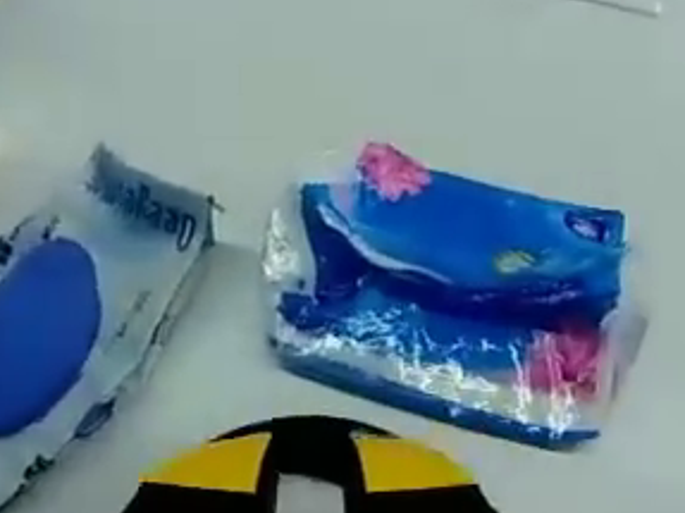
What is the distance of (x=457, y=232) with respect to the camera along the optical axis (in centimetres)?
21.4

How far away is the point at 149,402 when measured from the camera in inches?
7.23

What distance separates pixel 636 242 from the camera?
205 millimetres

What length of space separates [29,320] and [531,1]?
1.270 ft

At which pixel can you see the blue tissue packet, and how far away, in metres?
(457, 289), 0.180 metres

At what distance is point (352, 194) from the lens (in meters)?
0.20

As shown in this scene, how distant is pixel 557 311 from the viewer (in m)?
0.17

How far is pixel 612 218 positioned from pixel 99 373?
226 millimetres

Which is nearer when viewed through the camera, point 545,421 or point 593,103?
point 545,421

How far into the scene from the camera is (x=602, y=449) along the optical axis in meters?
0.16

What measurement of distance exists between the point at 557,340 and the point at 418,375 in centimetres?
5.3

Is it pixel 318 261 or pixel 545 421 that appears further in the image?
pixel 318 261

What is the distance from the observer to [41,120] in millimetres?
300

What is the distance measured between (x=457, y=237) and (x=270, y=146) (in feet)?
0.36

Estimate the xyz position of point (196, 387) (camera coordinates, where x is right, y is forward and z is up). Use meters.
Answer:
(-0.055, 0.186, -0.052)

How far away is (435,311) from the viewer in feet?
0.61

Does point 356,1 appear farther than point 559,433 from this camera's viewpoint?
Yes

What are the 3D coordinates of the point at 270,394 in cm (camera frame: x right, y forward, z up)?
(-2.6, 18.3, -5.2)
